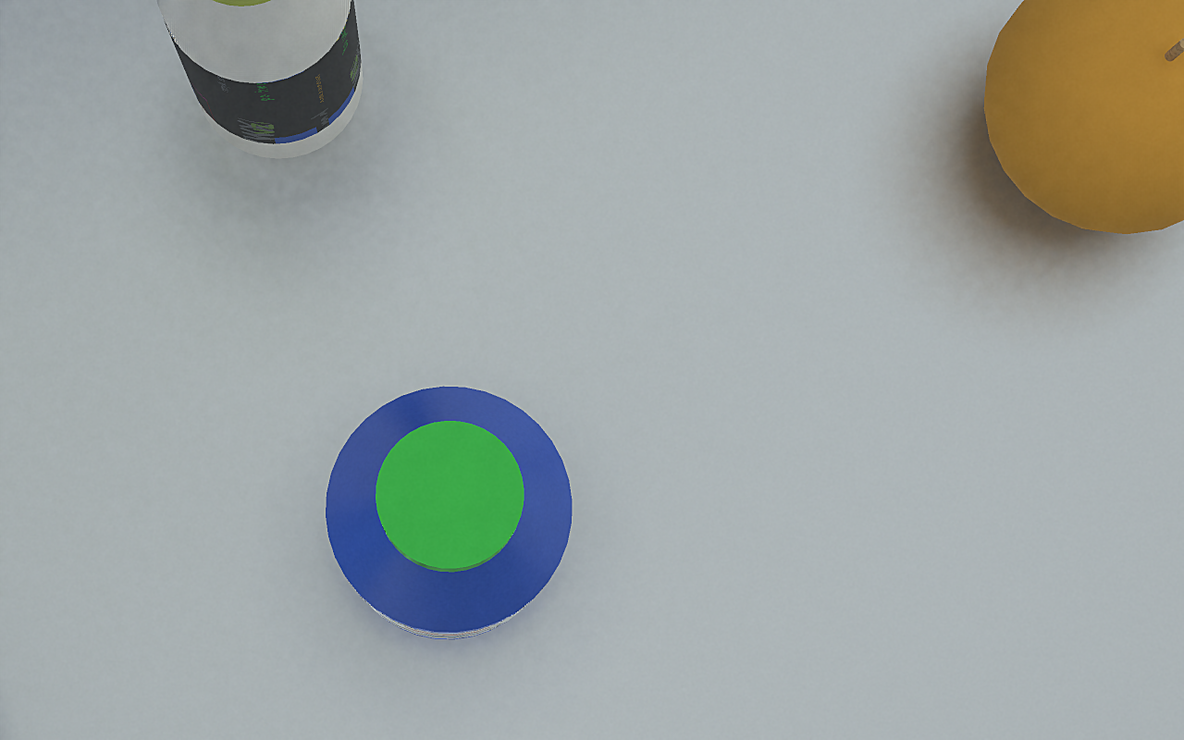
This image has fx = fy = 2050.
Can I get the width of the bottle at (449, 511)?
5 centimetres
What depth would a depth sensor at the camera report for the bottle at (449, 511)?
41 centimetres
